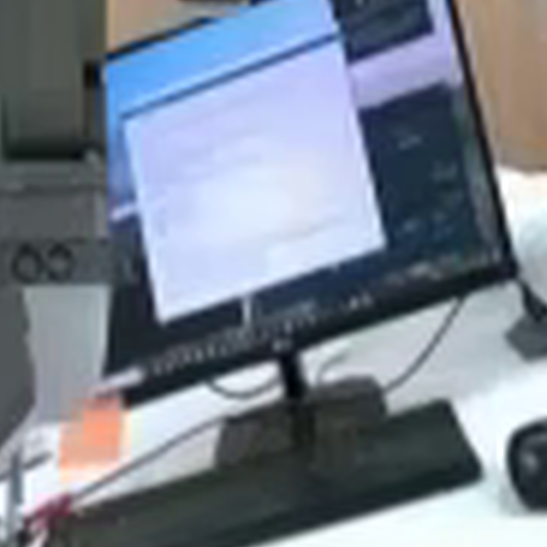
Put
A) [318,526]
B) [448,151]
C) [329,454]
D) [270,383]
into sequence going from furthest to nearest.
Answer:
1. [270,383]
2. [448,151]
3. [329,454]
4. [318,526]

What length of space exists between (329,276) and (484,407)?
0.644ft

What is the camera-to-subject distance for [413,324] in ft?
4.027

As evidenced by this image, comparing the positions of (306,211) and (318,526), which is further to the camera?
(306,211)

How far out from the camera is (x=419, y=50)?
96.3 centimetres

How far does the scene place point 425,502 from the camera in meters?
0.747

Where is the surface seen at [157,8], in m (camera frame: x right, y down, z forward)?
(-0.391, -0.672, 2.684)

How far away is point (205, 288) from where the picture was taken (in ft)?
3.175

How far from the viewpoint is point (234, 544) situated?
76.7 cm

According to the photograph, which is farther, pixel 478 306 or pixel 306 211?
pixel 478 306

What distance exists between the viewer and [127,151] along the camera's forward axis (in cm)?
97.7

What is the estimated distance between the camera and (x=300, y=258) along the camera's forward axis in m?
0.964

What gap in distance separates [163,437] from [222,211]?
0.277m

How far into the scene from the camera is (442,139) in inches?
37.75

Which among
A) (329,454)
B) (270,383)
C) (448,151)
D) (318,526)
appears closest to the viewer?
(318,526)

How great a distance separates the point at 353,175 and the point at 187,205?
0.647 feet

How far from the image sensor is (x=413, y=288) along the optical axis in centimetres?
95.6

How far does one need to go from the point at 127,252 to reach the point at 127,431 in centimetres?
28.6

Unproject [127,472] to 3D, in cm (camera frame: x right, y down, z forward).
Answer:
(-18.5, 18.8, 103.0)

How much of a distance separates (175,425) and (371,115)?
427 mm

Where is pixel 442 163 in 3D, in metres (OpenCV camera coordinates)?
(0.191, -0.096, 0.958)

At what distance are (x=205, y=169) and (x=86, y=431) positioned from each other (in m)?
0.270

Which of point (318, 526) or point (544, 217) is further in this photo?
point (544, 217)
